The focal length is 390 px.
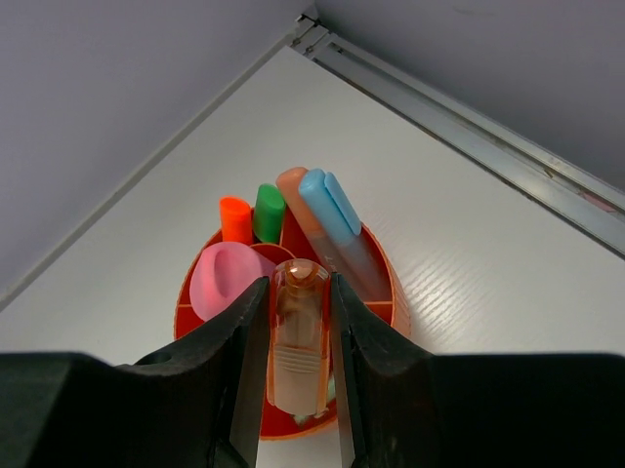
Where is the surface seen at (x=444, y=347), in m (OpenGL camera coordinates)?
(0.094, -0.080, -0.277)

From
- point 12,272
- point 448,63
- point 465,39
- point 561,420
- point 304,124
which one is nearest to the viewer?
point 561,420

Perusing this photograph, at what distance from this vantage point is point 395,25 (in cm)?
40.1

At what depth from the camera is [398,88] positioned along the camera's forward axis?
0.41 metres

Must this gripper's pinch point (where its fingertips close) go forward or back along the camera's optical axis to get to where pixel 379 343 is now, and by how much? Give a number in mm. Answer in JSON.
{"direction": "back", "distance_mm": 65}

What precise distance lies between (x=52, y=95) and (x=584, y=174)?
1.674ft

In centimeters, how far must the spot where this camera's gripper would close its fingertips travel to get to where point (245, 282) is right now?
3.7

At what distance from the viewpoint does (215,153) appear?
1.468 feet

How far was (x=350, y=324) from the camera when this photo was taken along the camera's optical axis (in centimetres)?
9.7

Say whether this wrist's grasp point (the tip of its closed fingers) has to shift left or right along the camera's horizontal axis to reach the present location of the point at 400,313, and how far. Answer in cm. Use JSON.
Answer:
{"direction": "right", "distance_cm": 5.4}

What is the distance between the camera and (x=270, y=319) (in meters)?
0.14

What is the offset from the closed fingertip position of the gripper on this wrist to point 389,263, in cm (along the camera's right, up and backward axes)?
(4.7, 0.4, -7.0)

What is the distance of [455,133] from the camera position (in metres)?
0.36

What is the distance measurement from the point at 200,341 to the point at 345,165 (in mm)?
308

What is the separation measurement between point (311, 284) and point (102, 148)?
438mm

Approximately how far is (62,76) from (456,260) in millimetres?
427

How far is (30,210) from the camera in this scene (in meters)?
0.46

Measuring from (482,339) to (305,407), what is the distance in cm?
16.9

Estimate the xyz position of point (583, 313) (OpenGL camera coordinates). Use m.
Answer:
(0.181, -0.052, -0.256)

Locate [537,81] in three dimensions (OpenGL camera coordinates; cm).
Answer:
(17.8, 12.4, -30.4)

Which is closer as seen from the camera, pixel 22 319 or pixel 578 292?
pixel 578 292

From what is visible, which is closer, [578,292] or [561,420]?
[561,420]

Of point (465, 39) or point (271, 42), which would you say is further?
point (271, 42)

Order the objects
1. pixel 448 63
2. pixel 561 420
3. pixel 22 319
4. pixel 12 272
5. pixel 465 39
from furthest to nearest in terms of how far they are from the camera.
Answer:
pixel 12 272
pixel 22 319
pixel 448 63
pixel 465 39
pixel 561 420

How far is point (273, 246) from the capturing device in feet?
0.73

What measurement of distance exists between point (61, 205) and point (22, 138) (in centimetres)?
9.4

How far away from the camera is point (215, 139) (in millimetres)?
457
